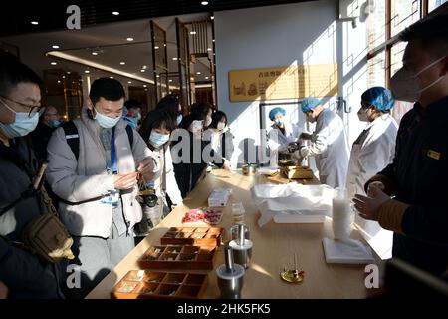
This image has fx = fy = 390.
Operator: I'm curious how wide the man wearing blue face mask at <99, 181> is.
Options: 28cm | 55cm
Robot: 55cm
Operator: How long is the wooden tray at <159, 285>?
Options: 10cm | 36cm | 19cm
Robot: 36cm
Operator: Before I go further, how long is the blue hair net cap at <378, 98>?
Options: 52cm | 25cm | 17cm | 36cm
Robot: 25cm
Operator: What's nearer the camera in this picture, the lanyard or the blue hair net cap at <378, 98>?
Options: the lanyard | the blue hair net cap
Robot: the lanyard
Operator: I'm trying to tell which is farther from the camera, the wooden tray at <159, 285> or the woman wearing face mask at <372, 151>.
Options: the woman wearing face mask | the wooden tray
Robot: the woman wearing face mask
Operator: Give the depth of the man wearing blue face mask at <99, 181> relative to the camera.
Options: 193cm | 273cm
Robot: 193cm
